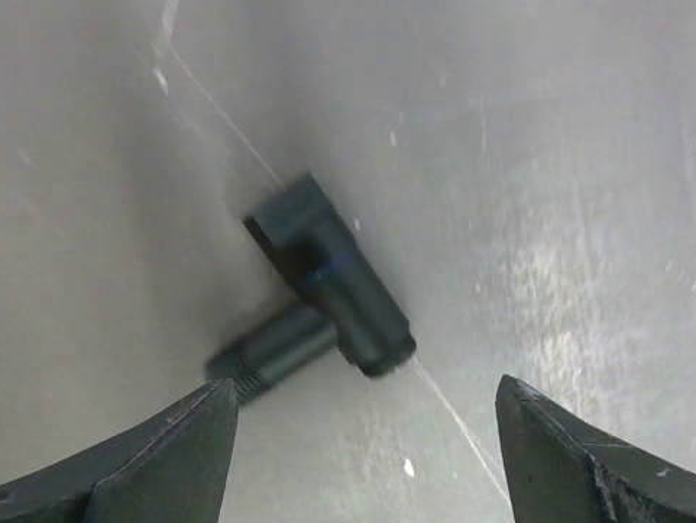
**Depth reading at the small black T-shaped connector @ (348, 312) (meters)?**
0.167 m.

**How much do the fingers need to go left or right to get in line with the small black T-shaped connector @ (348, 312) (meters)?**
Left by 0.005 m.

